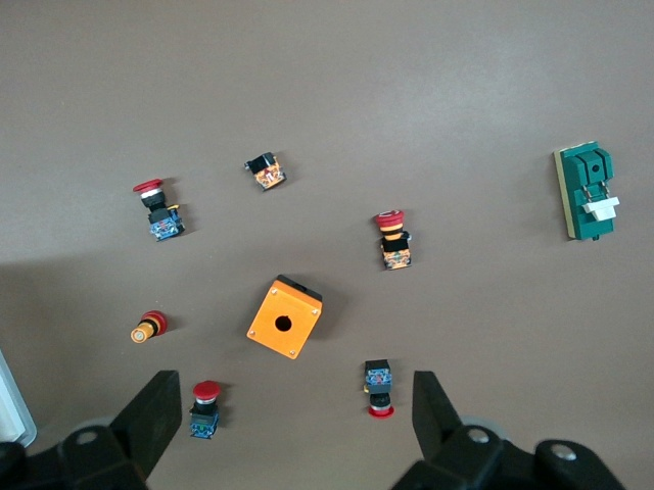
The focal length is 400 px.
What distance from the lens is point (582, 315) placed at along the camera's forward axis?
56.3 cm

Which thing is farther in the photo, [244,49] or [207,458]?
[207,458]

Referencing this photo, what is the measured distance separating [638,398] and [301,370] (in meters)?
0.502

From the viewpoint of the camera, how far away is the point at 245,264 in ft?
1.843

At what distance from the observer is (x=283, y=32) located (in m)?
0.500

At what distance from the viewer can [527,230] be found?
0.542 metres

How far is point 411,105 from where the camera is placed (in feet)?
1.687

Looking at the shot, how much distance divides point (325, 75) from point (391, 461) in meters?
0.580

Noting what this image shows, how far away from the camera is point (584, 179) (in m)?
0.483

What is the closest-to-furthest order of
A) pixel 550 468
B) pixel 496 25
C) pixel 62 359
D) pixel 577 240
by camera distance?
pixel 550 468, pixel 496 25, pixel 577 240, pixel 62 359

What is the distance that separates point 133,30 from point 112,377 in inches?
19.49

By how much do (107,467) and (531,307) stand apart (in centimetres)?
58.4

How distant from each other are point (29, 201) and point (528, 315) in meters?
0.728

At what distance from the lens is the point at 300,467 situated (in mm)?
625

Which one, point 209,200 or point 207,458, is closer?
point 209,200

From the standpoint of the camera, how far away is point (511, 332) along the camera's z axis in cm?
57.1

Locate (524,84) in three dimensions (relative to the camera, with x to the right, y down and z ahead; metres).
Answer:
(0.251, -0.213, 0.505)

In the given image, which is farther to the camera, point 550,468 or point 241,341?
point 241,341

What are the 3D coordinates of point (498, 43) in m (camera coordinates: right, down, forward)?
(0.213, -0.261, 0.497)

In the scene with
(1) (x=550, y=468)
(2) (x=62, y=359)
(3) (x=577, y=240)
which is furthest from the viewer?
(2) (x=62, y=359)

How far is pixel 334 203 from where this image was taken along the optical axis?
21.32 inches

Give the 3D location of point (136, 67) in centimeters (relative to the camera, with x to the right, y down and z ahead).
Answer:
(-25.3, -23.8, 51.3)

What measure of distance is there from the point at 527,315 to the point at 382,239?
0.242 m
